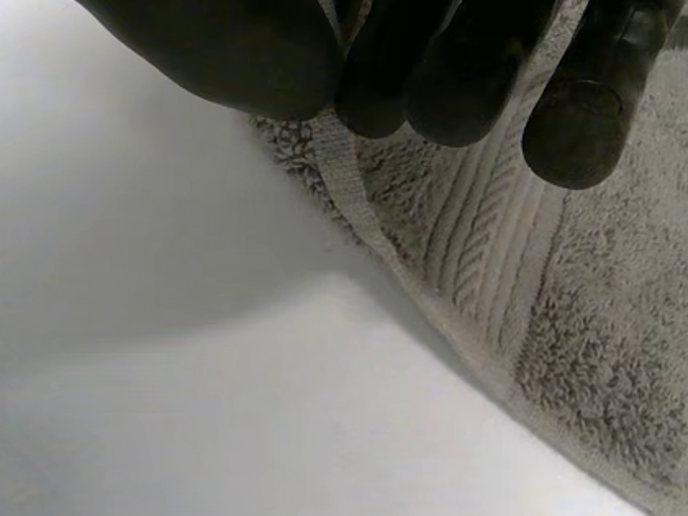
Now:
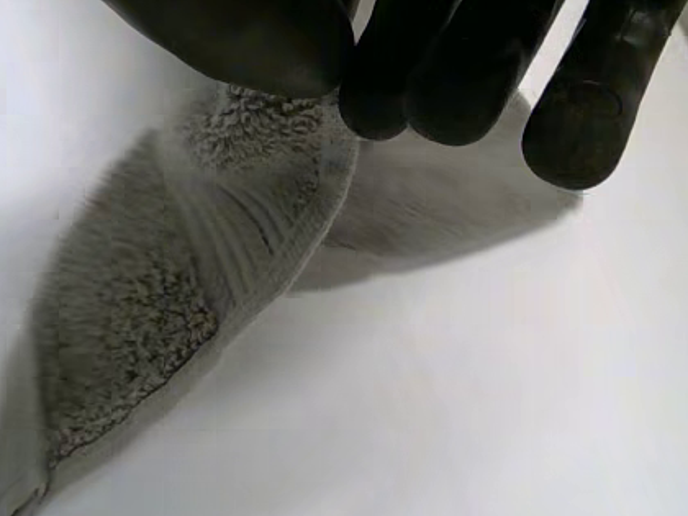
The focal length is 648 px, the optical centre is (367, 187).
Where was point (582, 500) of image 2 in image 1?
out of view
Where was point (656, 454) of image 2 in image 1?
out of view
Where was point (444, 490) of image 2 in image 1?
out of view
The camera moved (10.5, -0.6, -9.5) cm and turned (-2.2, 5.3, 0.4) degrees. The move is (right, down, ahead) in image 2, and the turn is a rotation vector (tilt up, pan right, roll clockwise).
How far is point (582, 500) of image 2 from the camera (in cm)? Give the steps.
Match in image 1: out of view, so can't triangulate
Depth ≈ 34.4 cm
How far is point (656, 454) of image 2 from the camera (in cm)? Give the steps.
Match in image 1: out of view, so can't triangulate
Depth ≈ 39.3 cm
